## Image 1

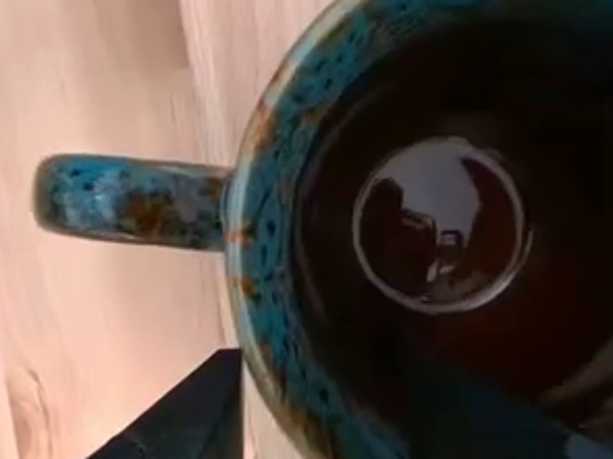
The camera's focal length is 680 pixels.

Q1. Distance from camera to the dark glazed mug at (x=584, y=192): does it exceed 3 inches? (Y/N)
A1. Y.

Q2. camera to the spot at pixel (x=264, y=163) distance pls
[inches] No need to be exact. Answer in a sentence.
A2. Its depth is about 4 inches.

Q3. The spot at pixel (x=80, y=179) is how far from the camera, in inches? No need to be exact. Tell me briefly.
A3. Roughly 5 inches.

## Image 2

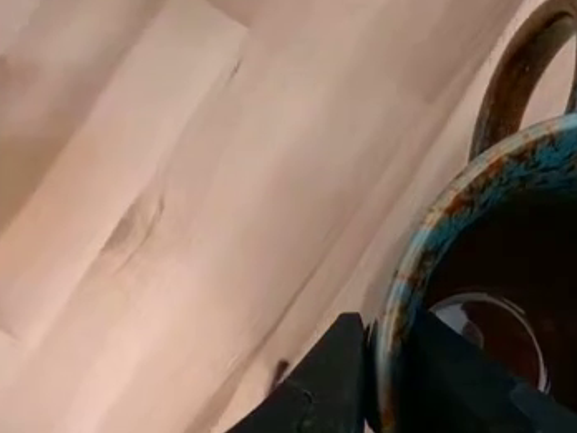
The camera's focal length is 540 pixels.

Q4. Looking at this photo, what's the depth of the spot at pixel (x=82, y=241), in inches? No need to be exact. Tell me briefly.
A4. About 11 inches.

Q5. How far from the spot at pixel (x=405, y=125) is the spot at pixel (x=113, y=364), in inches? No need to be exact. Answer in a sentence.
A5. The distance is about 7 inches.

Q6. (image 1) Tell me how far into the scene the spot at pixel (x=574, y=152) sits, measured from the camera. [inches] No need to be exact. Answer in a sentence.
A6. I'd estimate 6 inches.

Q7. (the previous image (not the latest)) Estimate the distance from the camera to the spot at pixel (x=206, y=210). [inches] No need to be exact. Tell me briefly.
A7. About 5 inches.

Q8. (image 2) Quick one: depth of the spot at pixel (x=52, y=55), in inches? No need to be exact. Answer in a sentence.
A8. I'd estimate 11 inches.

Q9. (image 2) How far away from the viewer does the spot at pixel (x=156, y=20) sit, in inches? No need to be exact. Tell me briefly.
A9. Maybe 11 inches.

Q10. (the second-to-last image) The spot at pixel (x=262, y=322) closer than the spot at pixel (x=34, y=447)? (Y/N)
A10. Y.

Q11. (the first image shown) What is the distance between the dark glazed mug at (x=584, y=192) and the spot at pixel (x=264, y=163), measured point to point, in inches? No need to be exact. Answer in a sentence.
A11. It comes to 4 inches.

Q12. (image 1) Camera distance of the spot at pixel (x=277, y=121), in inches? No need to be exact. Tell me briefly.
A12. Close to 4 inches.

